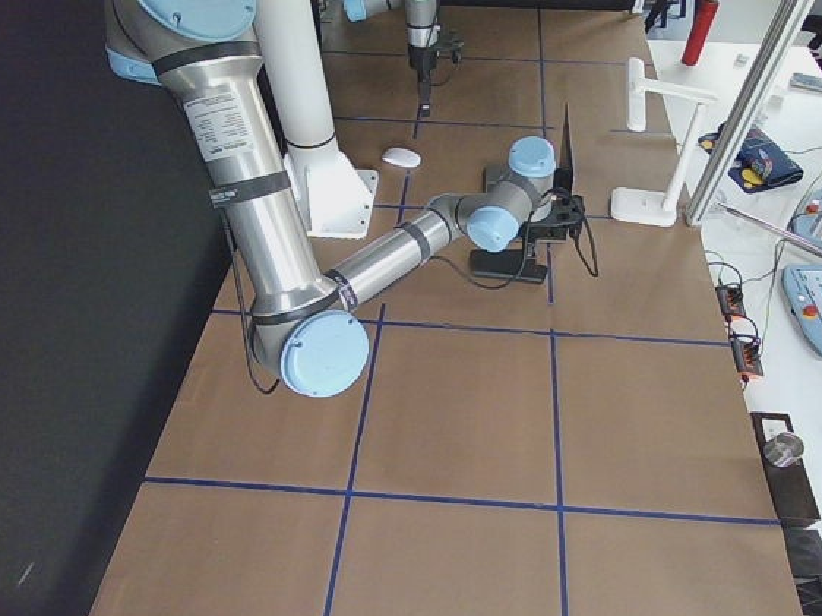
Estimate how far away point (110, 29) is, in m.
0.636
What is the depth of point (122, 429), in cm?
112.6
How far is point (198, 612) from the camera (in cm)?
91.0
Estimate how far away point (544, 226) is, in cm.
102.7
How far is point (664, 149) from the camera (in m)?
1.632
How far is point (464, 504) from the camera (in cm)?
101.1
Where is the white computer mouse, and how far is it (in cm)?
(398, 155), 157.8 cm
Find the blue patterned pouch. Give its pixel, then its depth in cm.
(761, 161), 172.2 cm
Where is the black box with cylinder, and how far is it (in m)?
(781, 448), 1.085 m
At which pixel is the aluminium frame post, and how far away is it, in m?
(695, 214), 1.413 m
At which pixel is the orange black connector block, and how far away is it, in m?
(743, 332), 1.362 m
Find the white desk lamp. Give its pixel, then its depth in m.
(647, 207), 1.452 m
